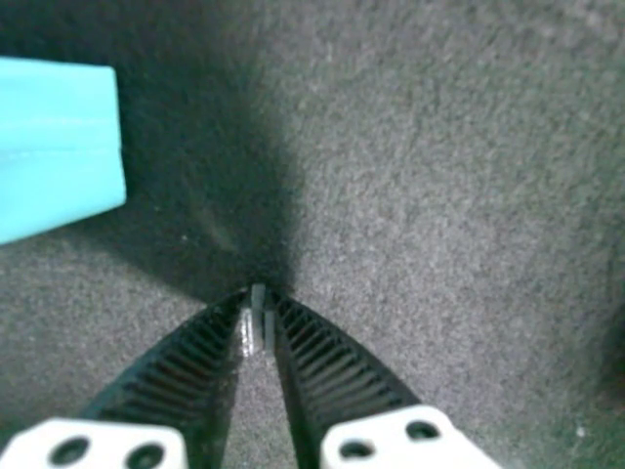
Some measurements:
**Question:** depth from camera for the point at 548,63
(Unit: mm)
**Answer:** 119

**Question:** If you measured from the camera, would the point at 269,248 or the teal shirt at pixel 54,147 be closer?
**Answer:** teal shirt at pixel 54,147

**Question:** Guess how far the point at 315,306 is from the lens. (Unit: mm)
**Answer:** 144

